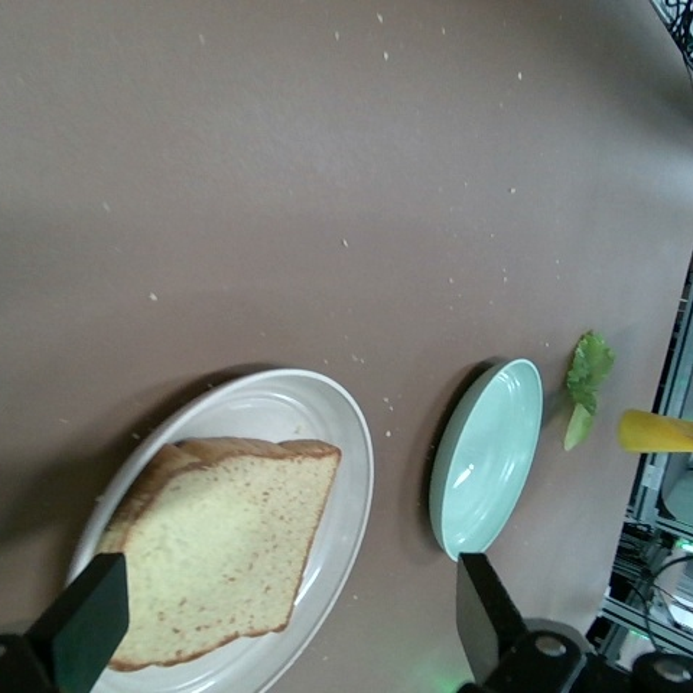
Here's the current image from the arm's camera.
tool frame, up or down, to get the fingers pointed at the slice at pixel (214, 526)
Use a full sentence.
In gripper coordinates, the vertical direction toward the slice at pixel (214, 526) is down.
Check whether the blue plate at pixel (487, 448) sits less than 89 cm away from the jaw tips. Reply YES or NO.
YES
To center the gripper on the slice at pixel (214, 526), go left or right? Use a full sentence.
The side of the gripper that the slice at pixel (214, 526) is on is the left.
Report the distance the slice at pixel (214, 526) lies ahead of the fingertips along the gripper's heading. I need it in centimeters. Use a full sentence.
Moving straight along its axis, the tool tip reaches the level of the slice at pixel (214, 526) after 10.4 cm.
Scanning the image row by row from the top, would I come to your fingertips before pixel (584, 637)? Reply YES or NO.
YES.
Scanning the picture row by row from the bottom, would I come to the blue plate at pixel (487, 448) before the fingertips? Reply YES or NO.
NO.
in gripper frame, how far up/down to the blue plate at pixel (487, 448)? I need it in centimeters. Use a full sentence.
In gripper coordinates, the vertical correction needed to align with the blue plate at pixel (487, 448) is 6.8 cm down.
